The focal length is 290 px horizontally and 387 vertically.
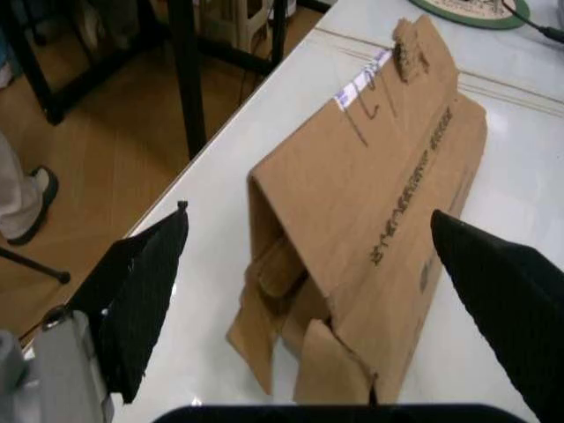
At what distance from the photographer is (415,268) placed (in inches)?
5.49

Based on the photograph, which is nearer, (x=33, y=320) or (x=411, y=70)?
(x=411, y=70)

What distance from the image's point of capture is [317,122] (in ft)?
0.441

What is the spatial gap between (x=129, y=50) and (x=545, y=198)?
1999 millimetres

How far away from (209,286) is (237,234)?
0.032m

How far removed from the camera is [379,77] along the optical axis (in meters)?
0.172

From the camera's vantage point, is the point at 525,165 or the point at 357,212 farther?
the point at 525,165

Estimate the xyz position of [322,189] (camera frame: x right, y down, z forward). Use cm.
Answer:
(1.9, -0.7, 12.5)

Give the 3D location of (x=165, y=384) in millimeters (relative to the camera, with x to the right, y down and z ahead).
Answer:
(-56, 63, 138)

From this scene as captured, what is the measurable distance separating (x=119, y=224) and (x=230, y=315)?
1145mm

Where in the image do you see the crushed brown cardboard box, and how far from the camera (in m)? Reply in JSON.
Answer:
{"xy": [370, 220], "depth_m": 0.135}

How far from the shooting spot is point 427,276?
0.486 ft

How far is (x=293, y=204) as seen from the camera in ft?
0.381

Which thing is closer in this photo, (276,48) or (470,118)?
(470,118)

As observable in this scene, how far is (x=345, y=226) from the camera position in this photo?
0.415ft

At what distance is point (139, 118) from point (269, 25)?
1.073 m

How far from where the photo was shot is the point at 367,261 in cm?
12.9

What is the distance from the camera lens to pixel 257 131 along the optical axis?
243mm
